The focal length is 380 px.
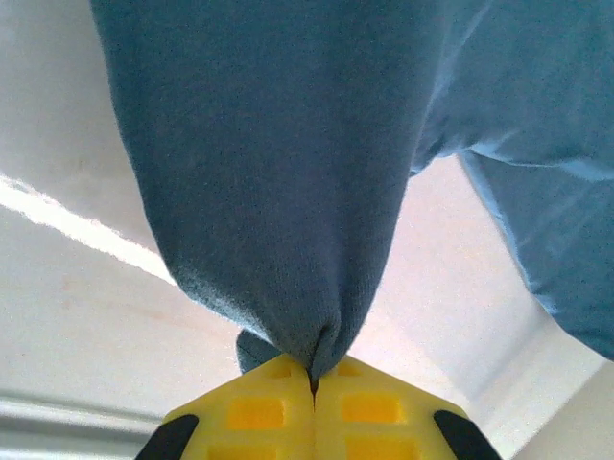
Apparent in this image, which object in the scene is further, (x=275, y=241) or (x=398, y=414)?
(x=275, y=241)

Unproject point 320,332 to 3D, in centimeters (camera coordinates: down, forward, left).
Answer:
(2.6, 9.7, -0.3)

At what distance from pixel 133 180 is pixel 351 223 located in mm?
79

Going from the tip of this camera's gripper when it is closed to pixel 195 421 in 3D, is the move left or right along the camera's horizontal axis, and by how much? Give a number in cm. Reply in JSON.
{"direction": "left", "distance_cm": 2.0}

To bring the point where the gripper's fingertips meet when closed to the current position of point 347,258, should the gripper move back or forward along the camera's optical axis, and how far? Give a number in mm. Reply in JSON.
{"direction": "forward", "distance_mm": 22}

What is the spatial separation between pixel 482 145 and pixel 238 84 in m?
0.134

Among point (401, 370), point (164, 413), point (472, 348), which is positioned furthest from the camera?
point (472, 348)

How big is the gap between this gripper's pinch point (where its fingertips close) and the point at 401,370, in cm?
23.0

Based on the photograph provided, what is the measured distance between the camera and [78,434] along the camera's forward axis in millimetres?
179

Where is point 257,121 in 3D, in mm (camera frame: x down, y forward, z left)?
(-36, 124, 16)

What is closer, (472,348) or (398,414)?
(398,414)

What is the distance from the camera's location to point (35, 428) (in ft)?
0.549

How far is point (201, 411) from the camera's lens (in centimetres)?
6.4

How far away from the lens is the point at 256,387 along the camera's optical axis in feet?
0.238

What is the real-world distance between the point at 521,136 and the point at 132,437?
26.3 centimetres

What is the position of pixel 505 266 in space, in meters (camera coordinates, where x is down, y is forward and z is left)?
(0.029, 0.295, -0.155)

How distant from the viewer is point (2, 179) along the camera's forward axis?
0.384ft

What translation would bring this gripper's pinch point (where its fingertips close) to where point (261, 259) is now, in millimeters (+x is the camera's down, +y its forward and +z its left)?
(-26, 18, 15)

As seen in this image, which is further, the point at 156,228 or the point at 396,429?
the point at 156,228

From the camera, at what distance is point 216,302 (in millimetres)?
113

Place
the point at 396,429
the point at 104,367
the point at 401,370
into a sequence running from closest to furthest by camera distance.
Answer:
the point at 396,429 → the point at 104,367 → the point at 401,370

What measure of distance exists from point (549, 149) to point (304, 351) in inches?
8.14

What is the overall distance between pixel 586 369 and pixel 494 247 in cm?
46.4

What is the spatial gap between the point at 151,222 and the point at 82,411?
0.111 m

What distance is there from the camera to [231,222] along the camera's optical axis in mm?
119

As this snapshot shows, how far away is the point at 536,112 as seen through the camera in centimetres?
20.1

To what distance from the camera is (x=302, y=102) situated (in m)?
0.125
